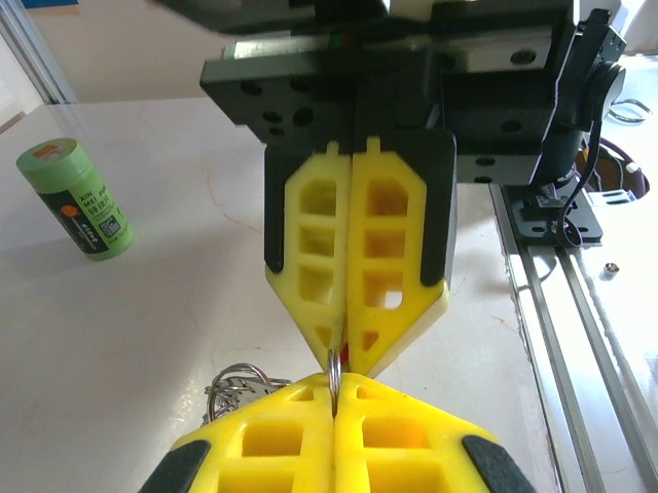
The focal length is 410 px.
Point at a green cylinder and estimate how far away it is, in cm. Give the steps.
Location: (77, 201)
Endpoints: (40, 144), (119, 253)
Size in pixels = sqrt((119 - 40)^2 + (253 - 144)^2) = 135 px
Actual size: about 11.4 cm
Distance = focal length * actual size / size in pixels = 410 * 11.4 / 135 = 34.6 cm
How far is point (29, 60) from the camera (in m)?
0.695
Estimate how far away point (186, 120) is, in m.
0.585
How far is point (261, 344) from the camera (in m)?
0.305
